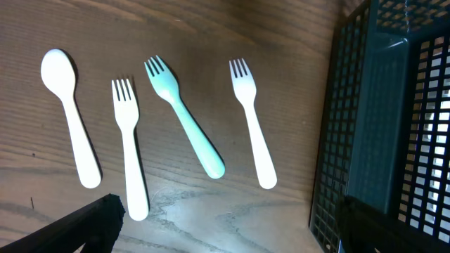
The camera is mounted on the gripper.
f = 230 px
how far to the teal fork at pixel 163,80 from gripper tips in each direction
A rough figure will do. Say it as you would aloud.
left seven centimetres, up one centimetre and forward eighteen centimetres
Is the white spoon at pixel 57,69 right of the gripper or left of it?
left
How far should you strafe to line up with the white fork at pixel 125,105? A rough figure will do. Say it as you would aloud.
left eleven centimetres
Which vertical adjustment, up or down in the camera picture, aims the jaws straight at the white spoon at pixel 57,69?
up
Project the fingertip-to-black basket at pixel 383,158 vector onto the approach axis: how long is it? A rough figure will do. Say it as you would aloud.
seventeen centimetres
how far sideways is the black basket from the tool tip
A rough figure will do. Say it as you would aloud.
right twenty centimetres
What's the camera's distance to the white fork at pixel 125,105? A rough figure will do. Say it as you would aloud.
twenty-six centimetres
